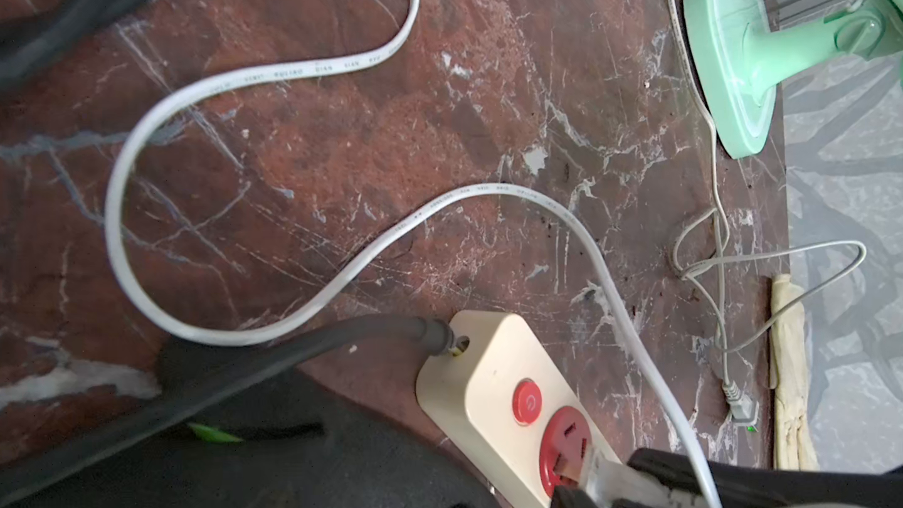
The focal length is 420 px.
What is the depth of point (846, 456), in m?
0.566
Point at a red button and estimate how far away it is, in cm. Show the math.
Pixel: (525, 403)
Endpoints: (527, 379), (527, 424)
Span in pixels = 424 - 379 = 45 px
Actual span ≈ 1.7 cm
Depth = focal length × actual span / span in pixels = 420 × 1.7 / 45 = 15.9 cm
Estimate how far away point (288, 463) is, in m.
0.122
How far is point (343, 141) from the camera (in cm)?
15.6
